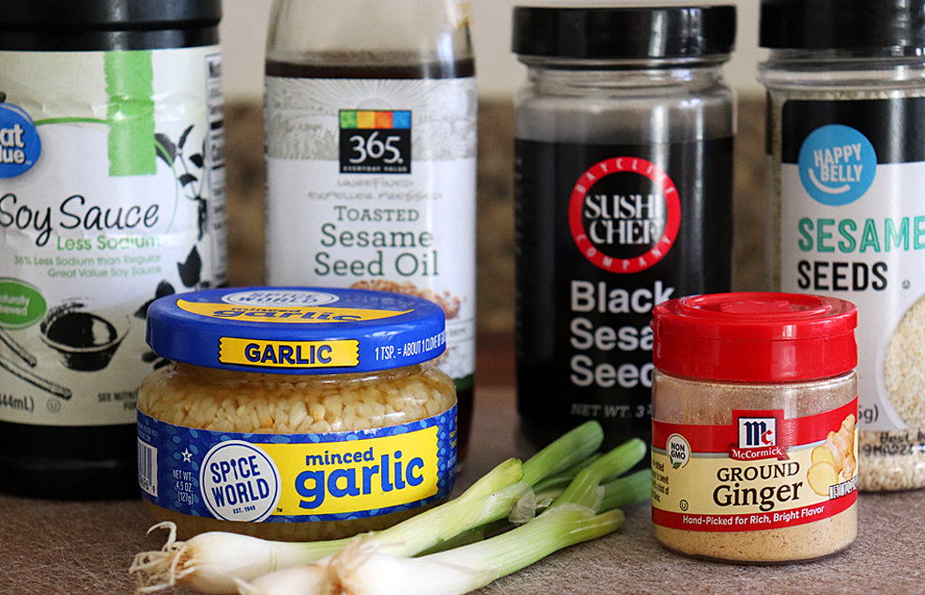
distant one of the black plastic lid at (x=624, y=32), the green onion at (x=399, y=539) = black plastic lid
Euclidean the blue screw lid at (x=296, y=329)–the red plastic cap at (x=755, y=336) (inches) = 4.1
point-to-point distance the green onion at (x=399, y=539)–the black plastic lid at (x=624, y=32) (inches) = 5.8
